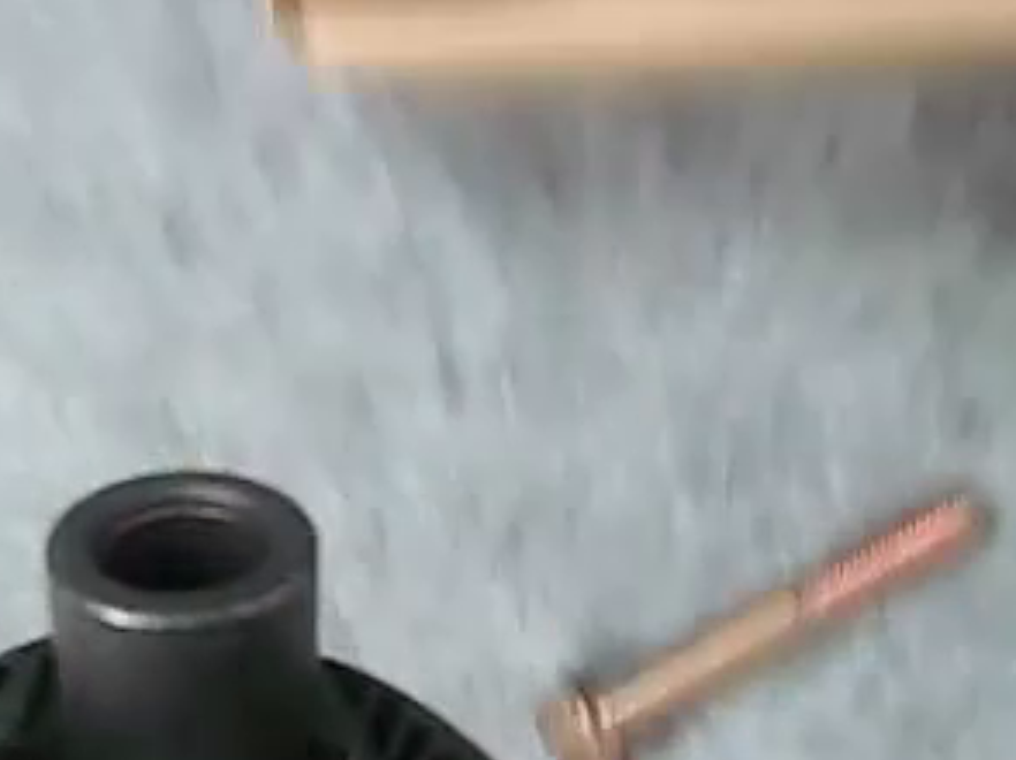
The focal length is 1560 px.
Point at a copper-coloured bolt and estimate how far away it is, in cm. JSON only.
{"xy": [779, 630], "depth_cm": 23.8}
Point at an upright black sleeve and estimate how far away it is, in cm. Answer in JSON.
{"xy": [184, 623], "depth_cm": 10.9}
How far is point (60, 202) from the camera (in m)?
0.258
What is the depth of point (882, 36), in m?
0.164
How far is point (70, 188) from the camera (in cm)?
25.7
